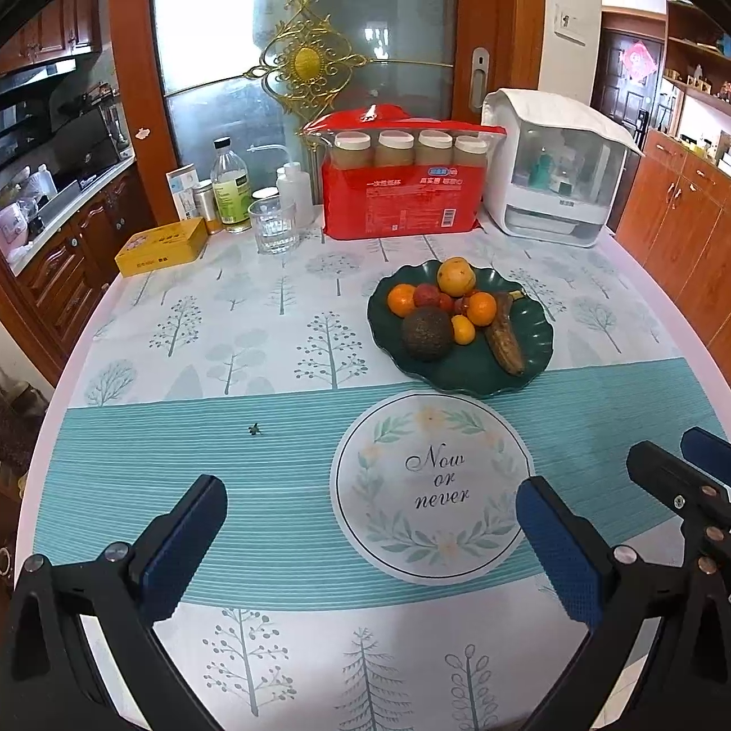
Prompt: Let me know whether the avocado exceeds 90 millimetres in width. True or false?
Response: False.

Prompt: The red fruit located at (427, 295) and the white appliance located at (552, 181): which is further from the camera?
Response: The white appliance.

